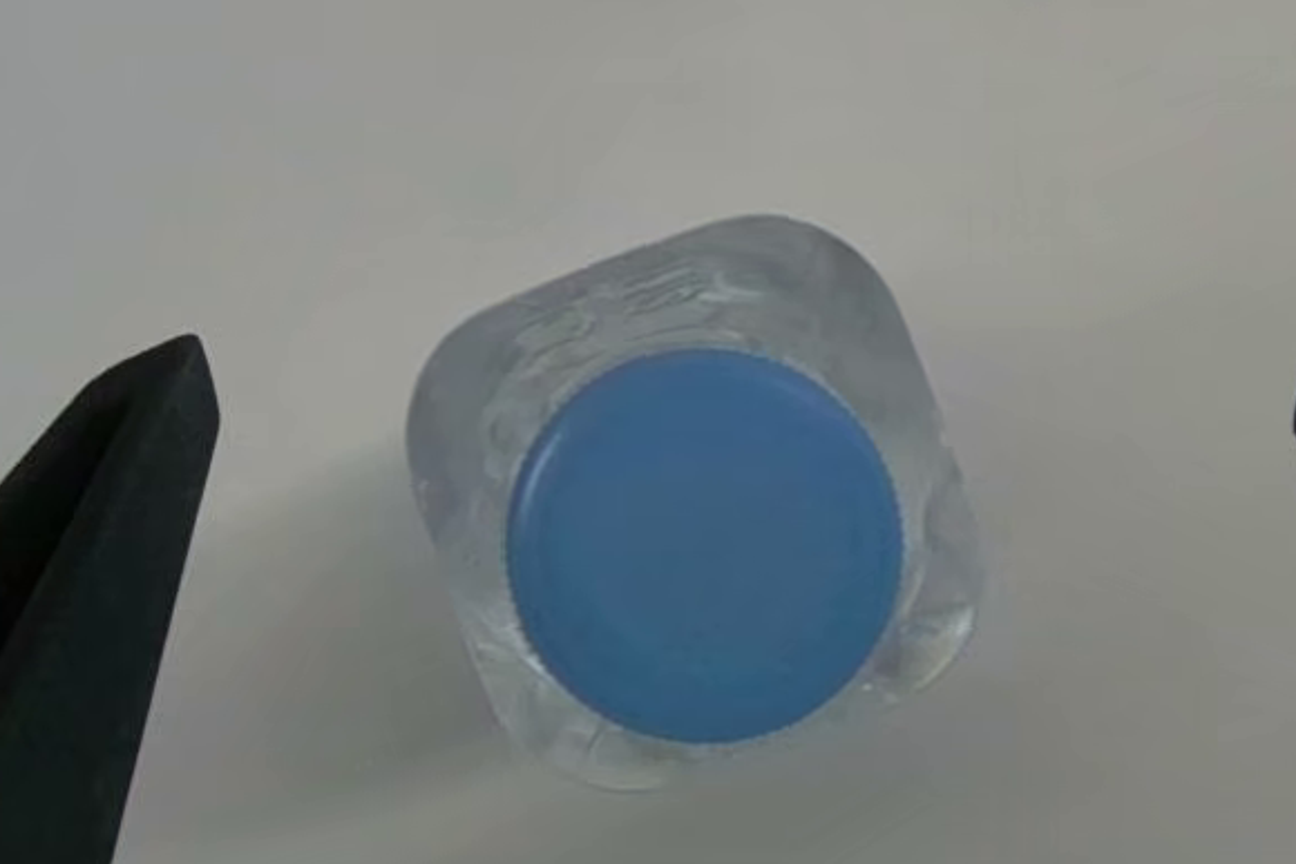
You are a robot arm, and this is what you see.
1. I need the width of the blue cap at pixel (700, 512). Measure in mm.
Around 31 mm
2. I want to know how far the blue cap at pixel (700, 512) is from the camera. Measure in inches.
Around 4.5 in
